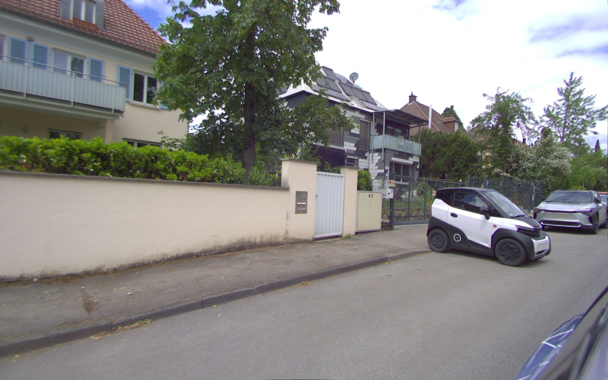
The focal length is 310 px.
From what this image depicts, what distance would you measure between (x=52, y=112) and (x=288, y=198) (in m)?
10.1

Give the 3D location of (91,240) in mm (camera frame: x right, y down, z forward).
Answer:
(-3213, 803, 4859)

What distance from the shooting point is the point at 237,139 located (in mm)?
9557

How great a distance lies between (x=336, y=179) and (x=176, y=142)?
467 centimetres

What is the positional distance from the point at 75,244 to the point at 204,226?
6.61 ft

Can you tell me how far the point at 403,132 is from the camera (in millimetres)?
26000

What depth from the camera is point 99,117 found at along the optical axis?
11.0 metres

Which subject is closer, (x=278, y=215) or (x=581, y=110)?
(x=278, y=215)

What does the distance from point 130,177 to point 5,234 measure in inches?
76.0

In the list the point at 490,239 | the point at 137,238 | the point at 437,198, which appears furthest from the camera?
the point at 437,198

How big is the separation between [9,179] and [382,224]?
8.44 m

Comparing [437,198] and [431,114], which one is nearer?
[437,198]

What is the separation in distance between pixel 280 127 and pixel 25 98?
7.96 metres

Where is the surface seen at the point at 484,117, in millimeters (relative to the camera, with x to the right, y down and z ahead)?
(13750, -4925, 23361)

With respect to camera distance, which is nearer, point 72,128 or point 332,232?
point 332,232

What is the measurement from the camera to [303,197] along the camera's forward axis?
764 centimetres

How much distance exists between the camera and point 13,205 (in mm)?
4272

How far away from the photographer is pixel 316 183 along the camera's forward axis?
309 inches

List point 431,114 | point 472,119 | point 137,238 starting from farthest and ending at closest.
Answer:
point 431,114, point 472,119, point 137,238

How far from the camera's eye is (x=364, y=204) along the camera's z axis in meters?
9.11

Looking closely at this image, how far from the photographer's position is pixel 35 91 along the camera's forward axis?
31.7ft

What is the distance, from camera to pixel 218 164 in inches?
270

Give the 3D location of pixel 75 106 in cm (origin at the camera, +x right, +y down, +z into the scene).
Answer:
(-742, -255, 1041)
